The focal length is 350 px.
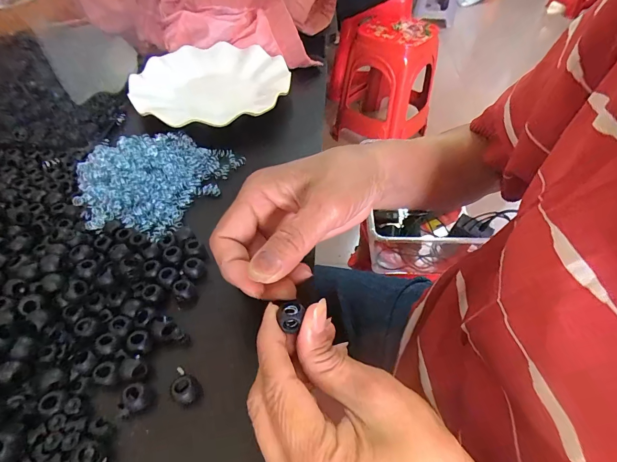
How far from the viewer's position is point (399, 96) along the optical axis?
135.6cm

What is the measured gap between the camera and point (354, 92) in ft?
5.43

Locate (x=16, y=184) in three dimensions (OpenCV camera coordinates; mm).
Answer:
(-263, -42, 314)

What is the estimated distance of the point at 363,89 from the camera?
1.67 meters

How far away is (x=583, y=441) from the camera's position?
0.16 meters

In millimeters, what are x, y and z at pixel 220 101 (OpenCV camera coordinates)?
(-103, -152, 408)

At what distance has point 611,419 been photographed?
0.501 feet

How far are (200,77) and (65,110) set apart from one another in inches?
6.16

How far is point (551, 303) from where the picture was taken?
0.586 feet

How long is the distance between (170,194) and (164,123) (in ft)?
0.41

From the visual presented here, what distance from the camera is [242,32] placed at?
0.47 meters

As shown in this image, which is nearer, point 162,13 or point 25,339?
point 25,339

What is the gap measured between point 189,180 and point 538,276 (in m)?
0.28

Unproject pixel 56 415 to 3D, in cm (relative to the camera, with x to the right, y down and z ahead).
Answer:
(-13.9, 10.2, 19.2)

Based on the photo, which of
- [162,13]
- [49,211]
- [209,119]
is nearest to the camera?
[49,211]

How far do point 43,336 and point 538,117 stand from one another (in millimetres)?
353

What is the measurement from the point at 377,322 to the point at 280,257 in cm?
30.9

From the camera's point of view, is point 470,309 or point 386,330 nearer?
point 470,309

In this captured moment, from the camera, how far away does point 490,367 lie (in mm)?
232

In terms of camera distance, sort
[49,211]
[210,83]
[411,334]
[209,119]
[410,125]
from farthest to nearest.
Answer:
[410,125], [210,83], [209,119], [411,334], [49,211]

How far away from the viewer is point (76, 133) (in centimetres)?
36.3

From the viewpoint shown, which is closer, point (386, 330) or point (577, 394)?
point (577, 394)

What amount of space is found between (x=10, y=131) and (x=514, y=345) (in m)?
0.48
